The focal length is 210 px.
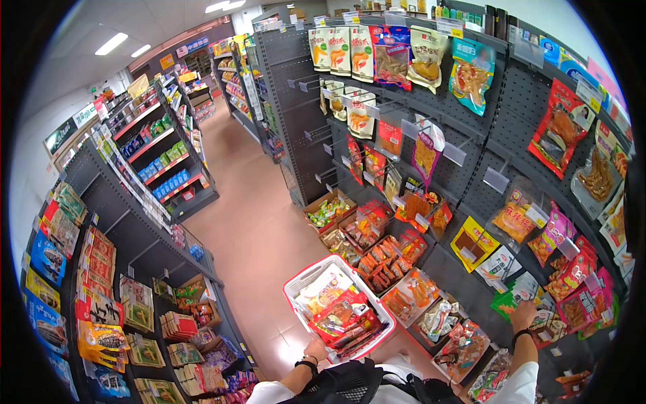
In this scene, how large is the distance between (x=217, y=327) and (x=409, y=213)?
142.7 centimetres

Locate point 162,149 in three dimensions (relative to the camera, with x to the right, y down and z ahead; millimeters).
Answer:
(-1540, -537, 1458)

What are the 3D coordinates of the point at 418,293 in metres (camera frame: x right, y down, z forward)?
(0.604, 0.562, 1.151)

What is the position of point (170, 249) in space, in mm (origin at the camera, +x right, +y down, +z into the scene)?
(-993, 280, 1031)

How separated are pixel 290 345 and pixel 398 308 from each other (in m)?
0.797

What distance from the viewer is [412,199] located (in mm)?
912

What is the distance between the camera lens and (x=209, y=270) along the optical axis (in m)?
1.446

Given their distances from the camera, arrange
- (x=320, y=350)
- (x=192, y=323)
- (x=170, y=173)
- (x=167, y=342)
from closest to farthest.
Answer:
(x=320, y=350) → (x=167, y=342) → (x=192, y=323) → (x=170, y=173)

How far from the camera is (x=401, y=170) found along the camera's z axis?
3.068 ft

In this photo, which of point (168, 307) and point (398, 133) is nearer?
point (398, 133)

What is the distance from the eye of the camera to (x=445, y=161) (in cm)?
68.9

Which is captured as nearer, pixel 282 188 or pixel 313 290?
pixel 313 290

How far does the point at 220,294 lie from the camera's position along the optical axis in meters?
1.357

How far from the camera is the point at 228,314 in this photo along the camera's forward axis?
125.4 cm

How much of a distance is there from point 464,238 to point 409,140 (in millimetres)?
492

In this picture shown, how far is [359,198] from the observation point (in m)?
1.429

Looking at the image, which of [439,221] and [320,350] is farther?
[439,221]

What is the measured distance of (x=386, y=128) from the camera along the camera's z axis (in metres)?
0.703

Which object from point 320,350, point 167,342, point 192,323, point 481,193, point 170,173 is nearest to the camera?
point 320,350

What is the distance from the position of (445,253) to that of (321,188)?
1.038 metres

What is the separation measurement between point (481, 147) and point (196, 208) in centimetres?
246.7

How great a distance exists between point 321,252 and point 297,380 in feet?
4.494

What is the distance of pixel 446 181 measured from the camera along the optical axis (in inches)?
28.54
